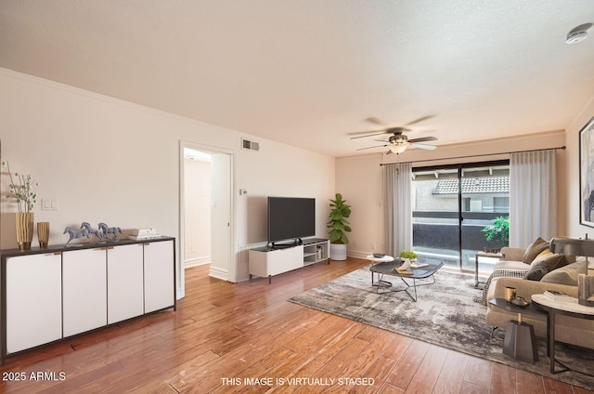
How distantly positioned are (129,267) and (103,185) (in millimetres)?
992

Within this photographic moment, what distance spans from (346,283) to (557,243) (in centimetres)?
285

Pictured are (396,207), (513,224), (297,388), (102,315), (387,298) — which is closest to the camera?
(297,388)

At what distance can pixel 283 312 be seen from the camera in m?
3.40

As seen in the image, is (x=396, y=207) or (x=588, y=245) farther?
(x=396, y=207)

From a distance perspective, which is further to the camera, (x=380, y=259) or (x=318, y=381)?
(x=380, y=259)

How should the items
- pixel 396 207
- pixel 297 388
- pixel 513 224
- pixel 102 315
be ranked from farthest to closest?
1. pixel 396 207
2. pixel 513 224
3. pixel 102 315
4. pixel 297 388

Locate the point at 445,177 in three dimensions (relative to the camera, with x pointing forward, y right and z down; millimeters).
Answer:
(5828, 3199, -429)

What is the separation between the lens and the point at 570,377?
2088 millimetres

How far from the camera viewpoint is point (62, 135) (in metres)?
2.87

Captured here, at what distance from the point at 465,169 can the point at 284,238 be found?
3.95m

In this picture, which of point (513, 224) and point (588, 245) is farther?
point (513, 224)

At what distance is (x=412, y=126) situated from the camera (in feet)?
14.1

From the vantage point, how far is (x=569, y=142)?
429 centimetres

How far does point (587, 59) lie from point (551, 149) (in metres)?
3.02

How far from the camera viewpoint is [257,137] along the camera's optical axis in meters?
5.09

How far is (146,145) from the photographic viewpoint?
3535 mm

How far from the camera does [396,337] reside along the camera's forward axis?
276 centimetres

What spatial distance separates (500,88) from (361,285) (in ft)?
10.6

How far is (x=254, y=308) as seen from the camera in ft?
11.5

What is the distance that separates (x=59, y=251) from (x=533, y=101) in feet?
17.6

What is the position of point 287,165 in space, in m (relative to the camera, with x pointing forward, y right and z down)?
(5.75, -0.21, -0.66)

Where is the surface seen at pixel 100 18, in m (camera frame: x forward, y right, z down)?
(1.81, -1.31, -1.19)
